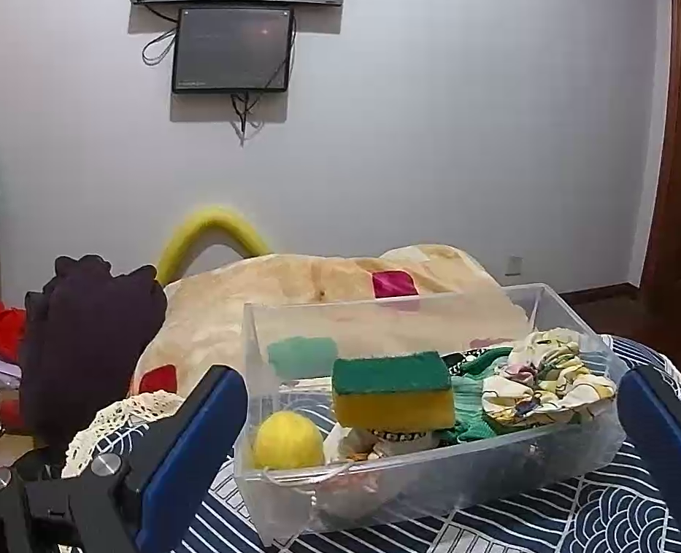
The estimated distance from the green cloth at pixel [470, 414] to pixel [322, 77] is 143.2 cm.
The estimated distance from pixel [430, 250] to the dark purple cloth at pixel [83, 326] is 73.4 cm.
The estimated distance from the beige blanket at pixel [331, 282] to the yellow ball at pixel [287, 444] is 60.8 cm.
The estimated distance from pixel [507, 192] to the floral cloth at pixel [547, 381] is 170.1 cm.
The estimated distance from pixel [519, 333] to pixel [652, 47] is 230.3 cm.
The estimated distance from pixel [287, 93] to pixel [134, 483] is 153.4 cm.
